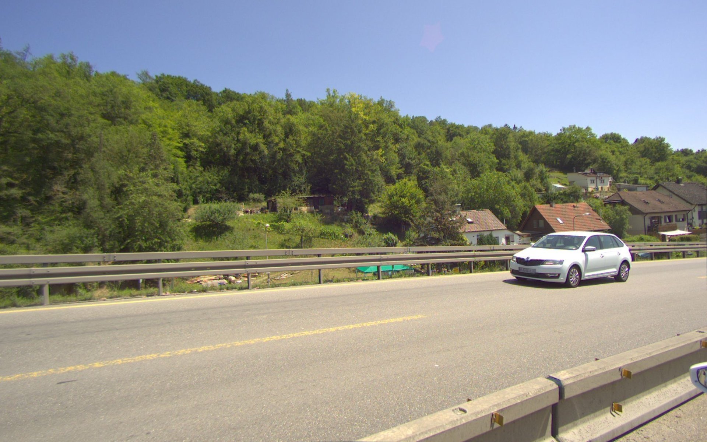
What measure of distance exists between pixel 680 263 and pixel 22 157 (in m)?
56.9

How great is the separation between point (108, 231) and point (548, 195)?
241 ft

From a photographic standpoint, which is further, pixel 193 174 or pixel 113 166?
pixel 193 174

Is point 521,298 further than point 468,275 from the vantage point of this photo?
No

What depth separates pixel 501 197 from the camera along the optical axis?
216 feet

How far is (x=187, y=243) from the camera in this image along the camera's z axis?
46.8m

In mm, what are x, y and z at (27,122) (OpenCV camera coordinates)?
(-37094, -11008, 40959)

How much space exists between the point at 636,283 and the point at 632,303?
11.8 ft

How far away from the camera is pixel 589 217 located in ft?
197

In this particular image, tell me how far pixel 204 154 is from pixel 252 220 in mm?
19495

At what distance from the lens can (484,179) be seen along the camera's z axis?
66.3 metres

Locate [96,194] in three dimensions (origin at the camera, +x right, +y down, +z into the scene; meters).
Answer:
(-25.69, -2.77, 35.84)

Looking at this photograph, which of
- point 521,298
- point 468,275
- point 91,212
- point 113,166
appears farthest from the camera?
point 113,166

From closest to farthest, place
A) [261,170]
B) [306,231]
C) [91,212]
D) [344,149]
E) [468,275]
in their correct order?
[468,275]
[91,212]
[306,231]
[344,149]
[261,170]

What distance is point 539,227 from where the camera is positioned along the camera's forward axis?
6047 centimetres

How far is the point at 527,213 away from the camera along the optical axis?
6217 centimetres

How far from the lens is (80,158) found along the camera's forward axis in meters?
43.6

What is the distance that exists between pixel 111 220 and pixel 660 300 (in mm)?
45146

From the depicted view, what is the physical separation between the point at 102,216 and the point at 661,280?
42.2 metres

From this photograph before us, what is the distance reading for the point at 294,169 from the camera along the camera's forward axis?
72054 mm

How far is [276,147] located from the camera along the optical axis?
65.4 m

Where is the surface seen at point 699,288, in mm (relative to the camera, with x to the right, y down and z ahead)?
(8738, 1578, 9217)

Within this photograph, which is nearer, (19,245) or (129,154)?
(19,245)
